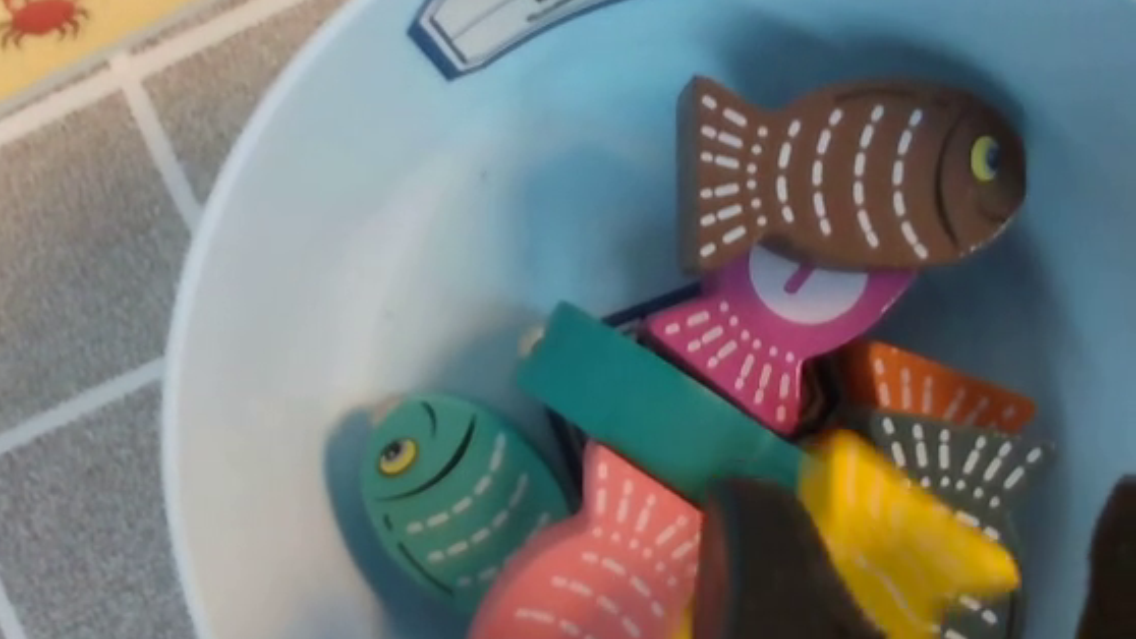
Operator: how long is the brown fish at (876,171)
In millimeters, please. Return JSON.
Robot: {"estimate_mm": 40}
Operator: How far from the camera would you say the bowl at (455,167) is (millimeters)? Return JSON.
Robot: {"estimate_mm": 166}
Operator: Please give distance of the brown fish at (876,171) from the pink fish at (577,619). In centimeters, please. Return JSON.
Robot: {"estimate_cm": 6.3}
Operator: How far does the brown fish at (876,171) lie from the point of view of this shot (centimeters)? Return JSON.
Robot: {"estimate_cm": 14.5}
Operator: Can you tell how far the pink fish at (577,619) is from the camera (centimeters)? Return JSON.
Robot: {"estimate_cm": 14.3}
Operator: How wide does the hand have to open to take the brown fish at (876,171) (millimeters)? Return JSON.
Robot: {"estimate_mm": 21}
